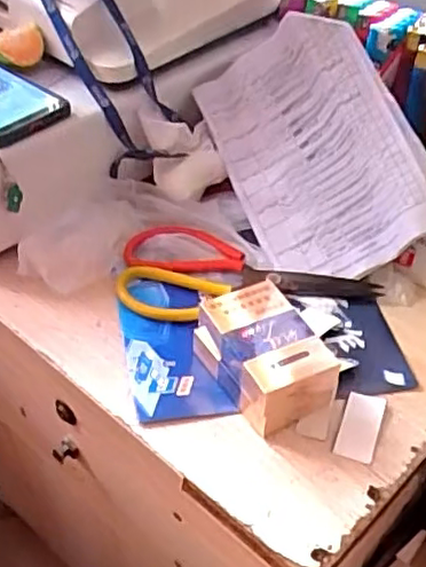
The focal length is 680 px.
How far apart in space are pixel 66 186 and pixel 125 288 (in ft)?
0.30

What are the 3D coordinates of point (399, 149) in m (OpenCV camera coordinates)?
(0.136, -0.098, 0.515)

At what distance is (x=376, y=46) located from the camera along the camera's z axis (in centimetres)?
57.3

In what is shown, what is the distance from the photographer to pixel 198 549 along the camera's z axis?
459mm

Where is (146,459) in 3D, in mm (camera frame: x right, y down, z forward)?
(-44, 116, 443)

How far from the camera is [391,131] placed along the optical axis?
0.52m

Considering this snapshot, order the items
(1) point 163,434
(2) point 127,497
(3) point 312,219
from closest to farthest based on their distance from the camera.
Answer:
(1) point 163,434
(2) point 127,497
(3) point 312,219

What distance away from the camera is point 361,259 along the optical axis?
1.774 feet

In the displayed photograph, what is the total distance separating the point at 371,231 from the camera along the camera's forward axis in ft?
1.76

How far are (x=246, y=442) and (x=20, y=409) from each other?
9.58 inches

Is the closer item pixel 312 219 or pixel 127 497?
pixel 127 497

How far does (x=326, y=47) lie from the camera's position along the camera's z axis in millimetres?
549

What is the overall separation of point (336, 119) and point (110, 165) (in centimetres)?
18.3

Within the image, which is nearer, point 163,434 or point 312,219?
point 163,434

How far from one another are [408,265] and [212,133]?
0.20 meters

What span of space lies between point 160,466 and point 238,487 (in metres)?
0.05

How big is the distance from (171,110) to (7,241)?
0.17m

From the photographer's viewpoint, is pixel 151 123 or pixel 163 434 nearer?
pixel 163 434

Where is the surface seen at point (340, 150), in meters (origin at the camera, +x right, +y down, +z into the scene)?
(0.100, -0.103, 0.549)

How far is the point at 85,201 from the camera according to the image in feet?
1.80

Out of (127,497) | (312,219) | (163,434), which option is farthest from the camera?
(312,219)

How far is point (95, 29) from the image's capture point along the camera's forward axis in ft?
1.85

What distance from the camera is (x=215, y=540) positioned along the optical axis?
1.402 feet
